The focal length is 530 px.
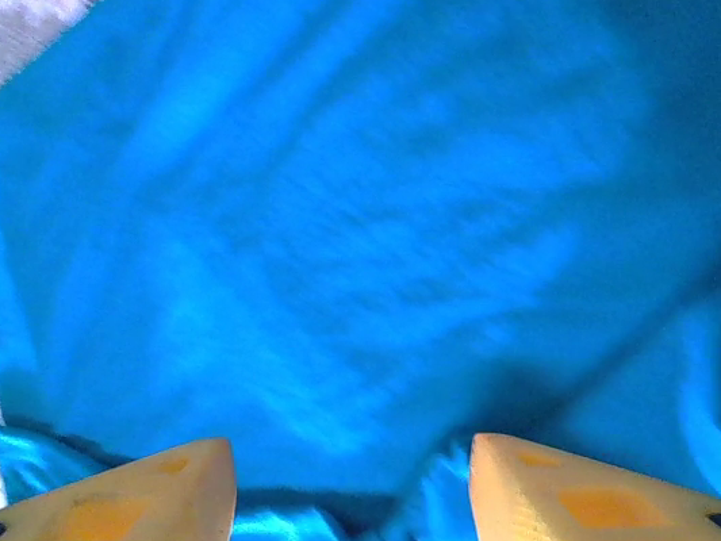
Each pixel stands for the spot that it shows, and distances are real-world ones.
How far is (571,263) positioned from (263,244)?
0.418 feet

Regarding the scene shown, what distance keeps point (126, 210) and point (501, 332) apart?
0.205 metres

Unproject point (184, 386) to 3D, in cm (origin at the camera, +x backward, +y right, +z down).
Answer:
(-27.9, -9.4, 6.2)

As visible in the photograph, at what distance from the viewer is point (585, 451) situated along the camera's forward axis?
6.49 inches

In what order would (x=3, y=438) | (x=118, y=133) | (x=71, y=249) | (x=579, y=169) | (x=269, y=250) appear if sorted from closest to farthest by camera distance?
(x=579, y=169), (x=269, y=250), (x=118, y=133), (x=71, y=249), (x=3, y=438)

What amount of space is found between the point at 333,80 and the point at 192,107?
3.07 inches

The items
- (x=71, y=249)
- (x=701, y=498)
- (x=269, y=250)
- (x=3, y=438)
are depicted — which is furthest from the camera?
(x=3, y=438)

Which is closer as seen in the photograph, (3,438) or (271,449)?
(271,449)

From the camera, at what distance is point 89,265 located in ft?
1.009

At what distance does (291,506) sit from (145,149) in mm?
187

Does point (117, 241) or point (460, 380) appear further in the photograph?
point (117, 241)

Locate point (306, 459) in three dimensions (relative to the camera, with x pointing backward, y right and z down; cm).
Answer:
(-23.9, -2.5, 8.5)

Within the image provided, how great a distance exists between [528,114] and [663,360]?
8.1 cm

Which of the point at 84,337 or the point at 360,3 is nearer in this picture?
the point at 360,3

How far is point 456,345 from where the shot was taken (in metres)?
0.190

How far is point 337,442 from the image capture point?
22.7 cm

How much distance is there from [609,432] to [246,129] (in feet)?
0.581

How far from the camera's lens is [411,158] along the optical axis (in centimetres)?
18.6

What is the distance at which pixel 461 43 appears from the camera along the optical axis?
169 millimetres

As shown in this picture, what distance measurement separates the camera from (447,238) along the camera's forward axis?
18.5cm

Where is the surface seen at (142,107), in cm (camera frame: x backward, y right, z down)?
(-25.5, -10.7, -8.0)

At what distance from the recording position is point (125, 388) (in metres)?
0.311

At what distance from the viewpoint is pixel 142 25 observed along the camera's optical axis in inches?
9.70
